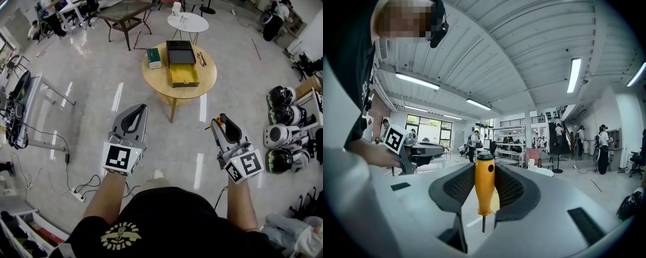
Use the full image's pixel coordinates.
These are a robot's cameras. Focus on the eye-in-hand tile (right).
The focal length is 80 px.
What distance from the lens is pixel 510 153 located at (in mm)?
3265

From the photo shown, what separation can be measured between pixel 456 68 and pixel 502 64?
116.6cm

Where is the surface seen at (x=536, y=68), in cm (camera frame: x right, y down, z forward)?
(128.9, -146.2, 140.3)

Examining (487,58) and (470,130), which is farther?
(470,130)

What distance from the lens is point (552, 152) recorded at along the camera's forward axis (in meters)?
3.660

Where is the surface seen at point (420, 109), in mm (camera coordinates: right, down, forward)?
(-3546, -1000, 3493)

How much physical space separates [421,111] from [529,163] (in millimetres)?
6556

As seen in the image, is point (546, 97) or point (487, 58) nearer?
point (487, 58)

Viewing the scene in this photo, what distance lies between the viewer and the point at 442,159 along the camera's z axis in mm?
1402

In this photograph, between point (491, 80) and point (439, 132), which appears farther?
point (439, 132)

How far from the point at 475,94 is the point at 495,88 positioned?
0.870m

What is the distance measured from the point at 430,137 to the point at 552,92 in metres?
7.618

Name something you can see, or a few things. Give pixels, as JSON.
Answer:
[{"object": "screwdriver", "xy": [484, 183]}]

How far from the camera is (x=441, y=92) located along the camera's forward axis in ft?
8.607

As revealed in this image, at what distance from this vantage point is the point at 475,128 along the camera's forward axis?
573.2 cm

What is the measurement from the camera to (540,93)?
7.895 ft

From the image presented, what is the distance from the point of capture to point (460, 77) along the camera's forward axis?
1957 mm

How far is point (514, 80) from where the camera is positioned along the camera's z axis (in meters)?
1.973
